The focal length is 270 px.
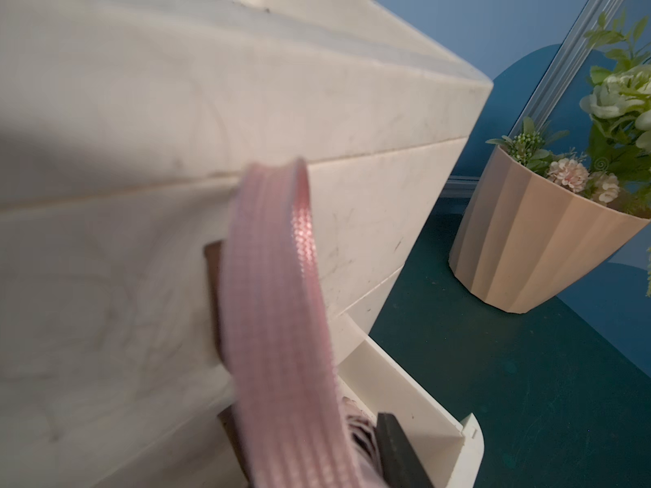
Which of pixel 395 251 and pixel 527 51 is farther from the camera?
pixel 527 51

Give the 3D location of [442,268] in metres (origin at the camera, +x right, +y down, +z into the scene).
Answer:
(0.180, 0.036, 0.406)

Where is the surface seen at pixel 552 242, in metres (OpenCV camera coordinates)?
(0.257, -0.001, 0.294)

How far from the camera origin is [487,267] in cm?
35.2

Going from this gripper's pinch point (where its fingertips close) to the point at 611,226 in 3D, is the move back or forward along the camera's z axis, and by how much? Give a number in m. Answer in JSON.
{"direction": "forward", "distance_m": 0.167}

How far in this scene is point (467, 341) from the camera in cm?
31.4

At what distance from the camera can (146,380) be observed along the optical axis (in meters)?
0.07

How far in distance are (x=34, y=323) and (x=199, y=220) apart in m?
0.03

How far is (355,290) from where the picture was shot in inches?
5.15

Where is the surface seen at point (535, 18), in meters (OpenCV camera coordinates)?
(0.307, -0.307, 0.400)

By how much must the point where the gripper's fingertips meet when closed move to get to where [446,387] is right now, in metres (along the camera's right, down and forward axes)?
(0.120, 0.083, 0.175)

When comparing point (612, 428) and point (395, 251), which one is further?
point (612, 428)

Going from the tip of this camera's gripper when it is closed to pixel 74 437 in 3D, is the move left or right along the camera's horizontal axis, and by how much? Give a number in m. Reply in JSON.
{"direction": "left", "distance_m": 0.066}

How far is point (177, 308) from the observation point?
0.06 metres

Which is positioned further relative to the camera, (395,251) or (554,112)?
(554,112)

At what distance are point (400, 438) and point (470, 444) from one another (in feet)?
0.47

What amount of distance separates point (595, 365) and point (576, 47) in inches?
18.21

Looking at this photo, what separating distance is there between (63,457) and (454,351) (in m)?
0.32

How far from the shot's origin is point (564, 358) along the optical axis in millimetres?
327

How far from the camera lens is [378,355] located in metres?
0.20

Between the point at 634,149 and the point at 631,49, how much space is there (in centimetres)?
10.1

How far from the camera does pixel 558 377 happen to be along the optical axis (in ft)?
1.00

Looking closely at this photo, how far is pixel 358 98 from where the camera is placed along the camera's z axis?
6.5 centimetres

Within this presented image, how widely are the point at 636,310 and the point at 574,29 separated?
16.61 inches

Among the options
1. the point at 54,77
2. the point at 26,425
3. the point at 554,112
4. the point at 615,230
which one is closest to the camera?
the point at 54,77

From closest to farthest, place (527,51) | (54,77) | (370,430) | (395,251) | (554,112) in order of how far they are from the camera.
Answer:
1. (54,77)
2. (370,430)
3. (395,251)
4. (527,51)
5. (554,112)

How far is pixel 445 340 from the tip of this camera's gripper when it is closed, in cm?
26.2
